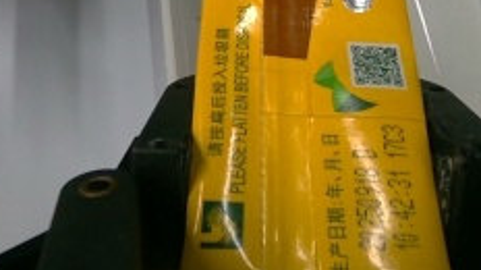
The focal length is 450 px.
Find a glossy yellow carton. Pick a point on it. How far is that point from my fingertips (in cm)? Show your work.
Where the fingertips would meet: at (293, 109), depth ≈ 11.2 cm
Glossy yellow carton: at (312, 214), depth ≈ 7.3 cm
Forward = object depth − fingertip depth = 7.3 − 11.2 = -3.9 cm
Right of the fingertips ≈ 0.0 cm
Down from the fingertips ≈ 1.4 cm
Total distance = √(forward² + right² + down²) = √((-3.9)² + 0.0² + 1.4²) = 4.1 cm
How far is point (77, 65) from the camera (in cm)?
27.3
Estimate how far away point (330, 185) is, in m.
0.07
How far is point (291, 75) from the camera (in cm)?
8.3
